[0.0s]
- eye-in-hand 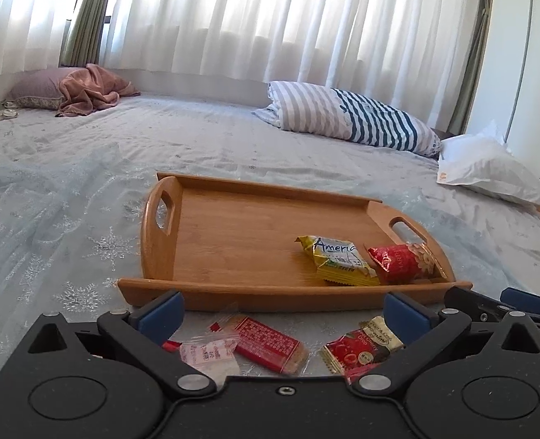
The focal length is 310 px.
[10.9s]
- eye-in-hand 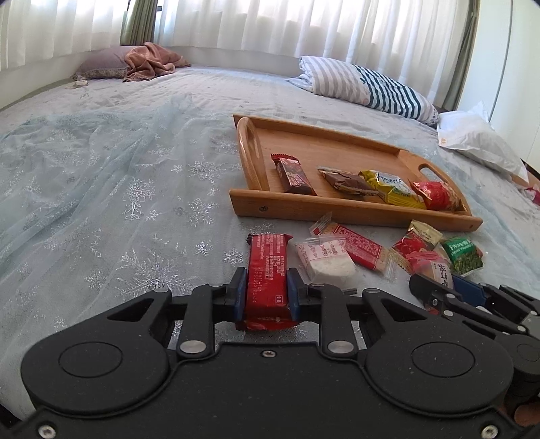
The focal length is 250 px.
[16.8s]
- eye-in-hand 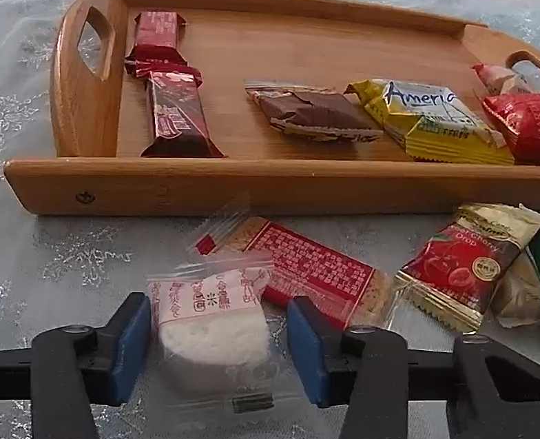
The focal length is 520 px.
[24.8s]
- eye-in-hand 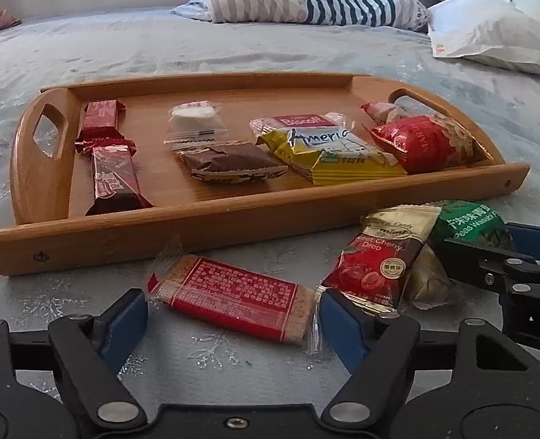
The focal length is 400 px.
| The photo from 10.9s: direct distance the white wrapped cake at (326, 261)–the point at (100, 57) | 133 cm |
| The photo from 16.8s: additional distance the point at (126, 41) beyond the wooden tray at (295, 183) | 12 cm |
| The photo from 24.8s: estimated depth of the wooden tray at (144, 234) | 18 cm |
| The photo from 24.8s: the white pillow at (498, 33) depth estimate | 84 cm |
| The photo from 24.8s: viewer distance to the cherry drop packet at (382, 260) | 17 cm |
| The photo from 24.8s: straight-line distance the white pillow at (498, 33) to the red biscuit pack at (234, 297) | 107 cm |
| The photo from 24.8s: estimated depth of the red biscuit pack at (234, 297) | 16 cm |
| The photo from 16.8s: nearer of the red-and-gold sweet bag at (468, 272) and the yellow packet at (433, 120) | the red-and-gold sweet bag |
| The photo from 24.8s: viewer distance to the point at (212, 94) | 39 cm |
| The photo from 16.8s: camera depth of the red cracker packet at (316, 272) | 19 cm |
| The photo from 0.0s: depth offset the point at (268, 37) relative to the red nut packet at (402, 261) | 118 cm |
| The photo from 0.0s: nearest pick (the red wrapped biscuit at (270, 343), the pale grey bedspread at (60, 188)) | the red wrapped biscuit |
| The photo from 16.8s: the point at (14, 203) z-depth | 20 cm |
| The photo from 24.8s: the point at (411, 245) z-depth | 18 cm |
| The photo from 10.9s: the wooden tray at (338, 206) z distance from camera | 24 cm |
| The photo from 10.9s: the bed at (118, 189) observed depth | 21 cm |
